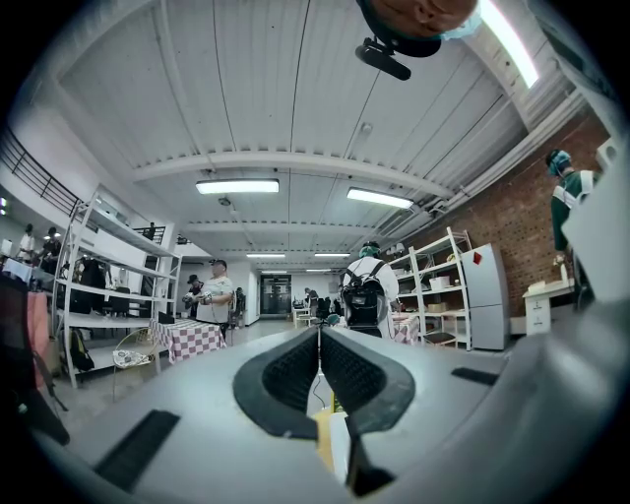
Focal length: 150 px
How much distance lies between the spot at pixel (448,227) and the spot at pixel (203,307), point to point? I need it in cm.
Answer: roughly 401.0 centimeters
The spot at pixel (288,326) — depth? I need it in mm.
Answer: Approximately 4841 millimeters.
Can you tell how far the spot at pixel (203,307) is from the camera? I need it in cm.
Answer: About 165.4 centimeters from the camera.
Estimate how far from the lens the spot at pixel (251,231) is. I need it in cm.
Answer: It's roughly 381.6 centimeters from the lens.
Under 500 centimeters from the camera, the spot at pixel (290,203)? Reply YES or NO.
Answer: YES
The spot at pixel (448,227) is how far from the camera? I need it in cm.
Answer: Approximately 205.9 centimeters.
